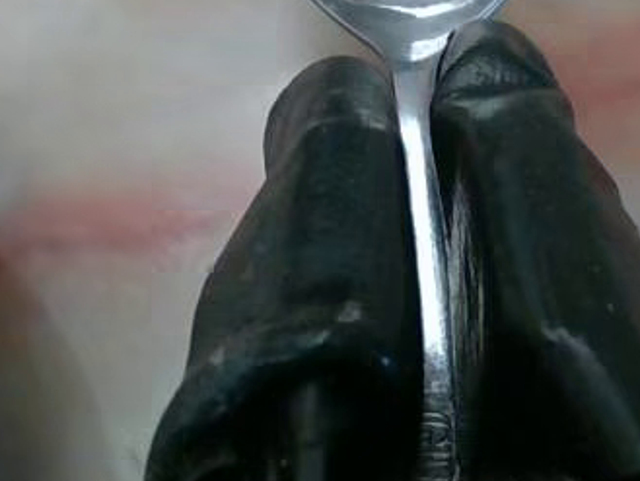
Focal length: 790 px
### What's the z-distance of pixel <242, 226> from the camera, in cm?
Close to 7.0 centimeters.

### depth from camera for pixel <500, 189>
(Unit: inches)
About 2.6 inches from the camera.

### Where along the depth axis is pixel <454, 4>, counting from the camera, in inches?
About 4.3 inches.

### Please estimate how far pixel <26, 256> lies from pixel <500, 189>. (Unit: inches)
Approximately 3.6 inches.

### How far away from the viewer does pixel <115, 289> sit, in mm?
128 millimeters.

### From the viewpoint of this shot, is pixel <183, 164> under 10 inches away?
yes

